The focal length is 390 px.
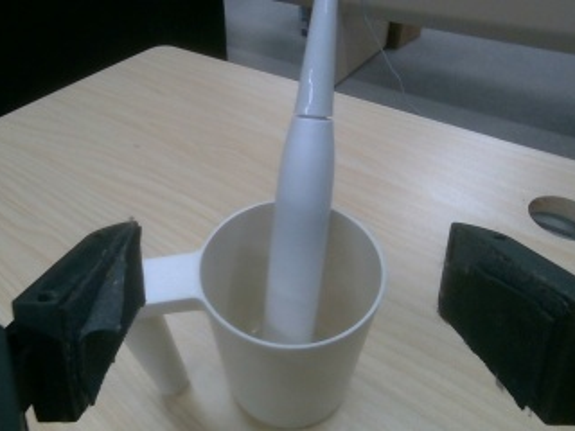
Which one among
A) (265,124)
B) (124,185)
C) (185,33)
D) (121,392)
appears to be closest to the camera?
(121,392)

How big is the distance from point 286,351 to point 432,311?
0.16m

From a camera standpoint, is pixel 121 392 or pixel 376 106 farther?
pixel 376 106

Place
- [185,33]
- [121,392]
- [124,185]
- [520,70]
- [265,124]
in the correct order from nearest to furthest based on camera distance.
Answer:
[121,392] < [124,185] < [265,124] < [185,33] < [520,70]

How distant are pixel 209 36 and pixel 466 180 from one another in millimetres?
1317

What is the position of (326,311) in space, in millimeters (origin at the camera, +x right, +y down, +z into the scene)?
(20, 52, 212)

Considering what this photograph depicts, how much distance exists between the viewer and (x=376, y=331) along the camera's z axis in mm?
247

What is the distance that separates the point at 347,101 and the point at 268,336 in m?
0.33

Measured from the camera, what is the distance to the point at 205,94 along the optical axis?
1.515 feet

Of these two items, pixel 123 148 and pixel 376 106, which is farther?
pixel 376 106

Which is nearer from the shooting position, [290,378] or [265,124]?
[290,378]

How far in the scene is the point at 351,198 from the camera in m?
0.33

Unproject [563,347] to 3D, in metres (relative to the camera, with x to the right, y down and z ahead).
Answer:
(0.046, 0.022, 0.069)

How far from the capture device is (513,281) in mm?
79

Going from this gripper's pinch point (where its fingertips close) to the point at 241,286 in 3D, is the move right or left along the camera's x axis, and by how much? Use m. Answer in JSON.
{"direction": "left", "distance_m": 0.023}

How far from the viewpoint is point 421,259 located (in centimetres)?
28.8

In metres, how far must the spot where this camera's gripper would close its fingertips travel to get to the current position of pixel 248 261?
0.09

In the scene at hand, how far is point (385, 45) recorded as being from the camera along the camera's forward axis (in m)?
2.16

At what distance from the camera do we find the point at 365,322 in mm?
142

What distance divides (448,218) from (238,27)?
2.45 metres

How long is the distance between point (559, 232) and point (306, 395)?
26.7 centimetres

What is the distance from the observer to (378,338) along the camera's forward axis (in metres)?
0.24

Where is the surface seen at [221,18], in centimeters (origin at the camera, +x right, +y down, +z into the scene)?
(-24.7, -73.8, 144.4)

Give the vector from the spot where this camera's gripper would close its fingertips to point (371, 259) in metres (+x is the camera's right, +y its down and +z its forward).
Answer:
(0.036, 0.012, 0.057)

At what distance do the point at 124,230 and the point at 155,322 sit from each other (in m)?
0.09

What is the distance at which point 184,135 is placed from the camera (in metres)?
0.40

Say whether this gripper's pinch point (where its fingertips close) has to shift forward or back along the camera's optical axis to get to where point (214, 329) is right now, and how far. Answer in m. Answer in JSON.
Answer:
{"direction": "forward", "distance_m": 0.041}
